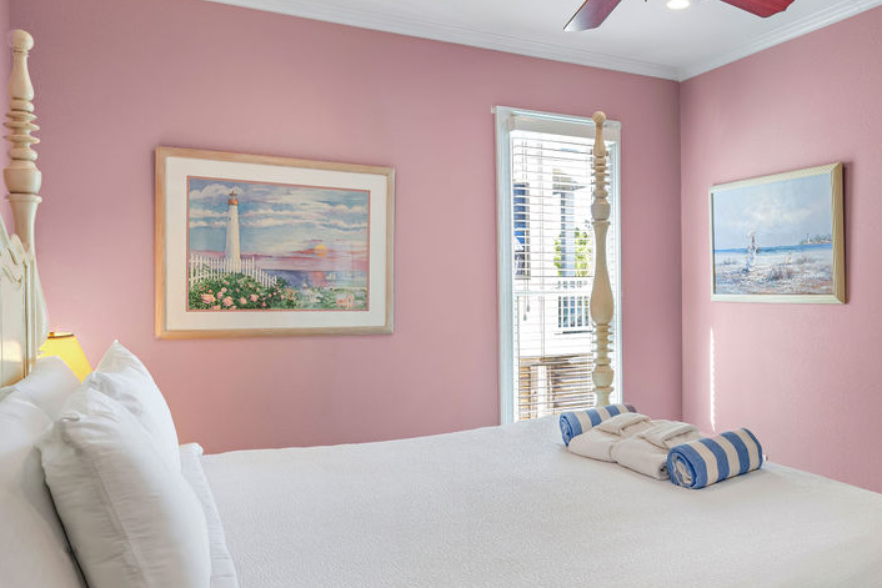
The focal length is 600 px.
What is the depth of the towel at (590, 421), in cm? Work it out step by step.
Edge pixels: (562, 440), (631, 405)
Actual size ≈ 30.7 cm
Size in the image = √((631 − 562)² + (440 − 405)²) = 77 px
Depth = focal length × actual size / size in the image = 600 × 30.7 / 77 = 239.2 cm
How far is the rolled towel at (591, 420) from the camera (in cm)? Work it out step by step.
Edge pixels: (562, 442), (633, 406)
Actual size ≈ 31.0 cm
Size in the image = √((633 − 562)² + (442 − 406)²) = 80 px
Depth = focal length × actual size / size in the image = 600 × 31.0 / 80 = 232.5 cm
